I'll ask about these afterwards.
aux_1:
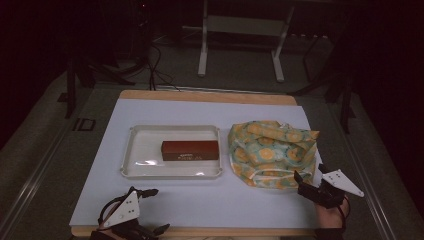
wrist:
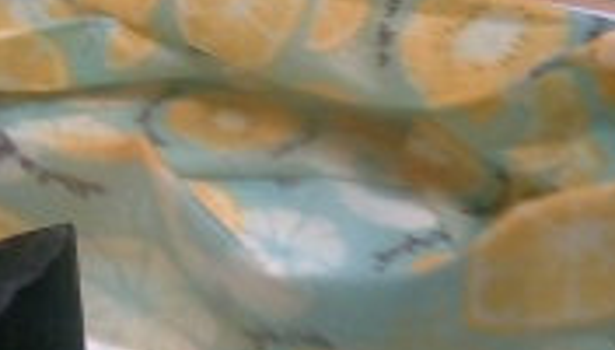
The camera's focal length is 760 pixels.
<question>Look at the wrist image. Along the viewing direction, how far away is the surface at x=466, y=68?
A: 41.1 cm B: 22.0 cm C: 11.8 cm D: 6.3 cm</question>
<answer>B</answer>
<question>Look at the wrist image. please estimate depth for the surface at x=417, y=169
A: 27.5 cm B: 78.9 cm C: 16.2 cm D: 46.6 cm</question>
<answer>A</answer>
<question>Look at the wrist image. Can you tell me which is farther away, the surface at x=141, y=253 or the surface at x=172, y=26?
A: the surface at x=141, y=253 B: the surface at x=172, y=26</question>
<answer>B</answer>
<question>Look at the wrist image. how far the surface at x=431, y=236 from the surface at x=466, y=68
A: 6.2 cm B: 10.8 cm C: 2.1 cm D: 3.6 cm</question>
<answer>A</answer>
